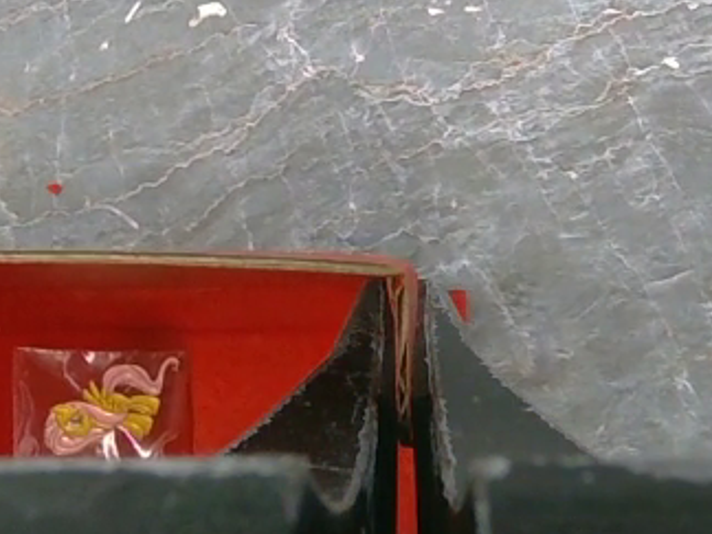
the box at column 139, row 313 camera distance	206 millimeters
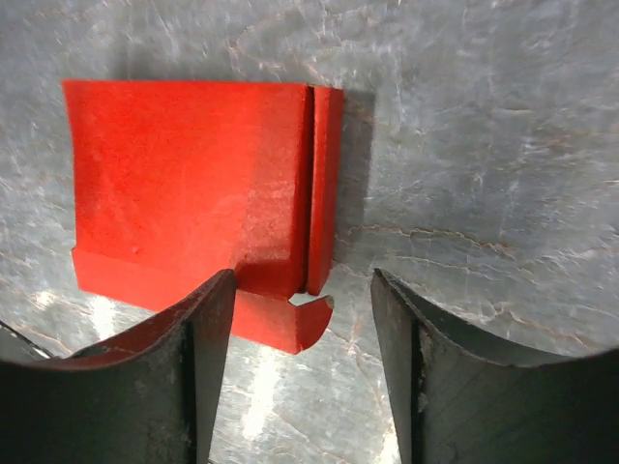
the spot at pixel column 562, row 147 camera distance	127 millimeters
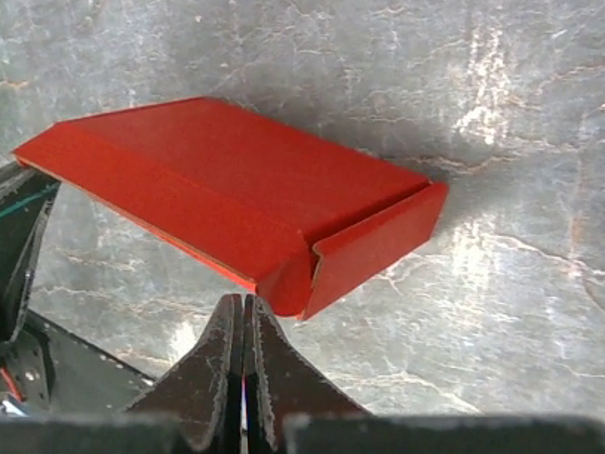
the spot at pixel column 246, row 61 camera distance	259 millimeters
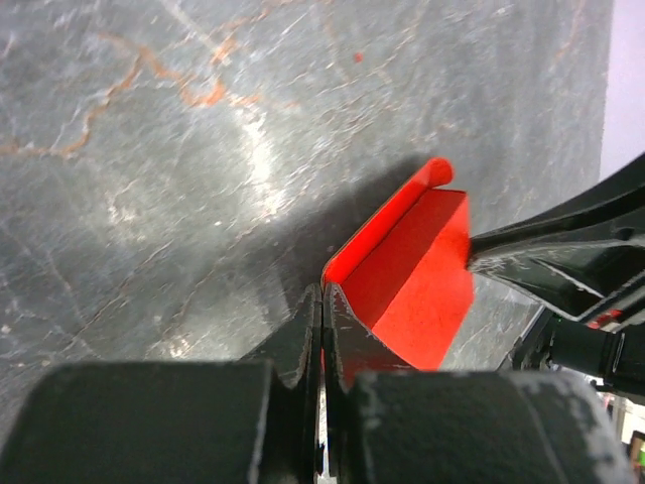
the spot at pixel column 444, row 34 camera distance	237 millimeters
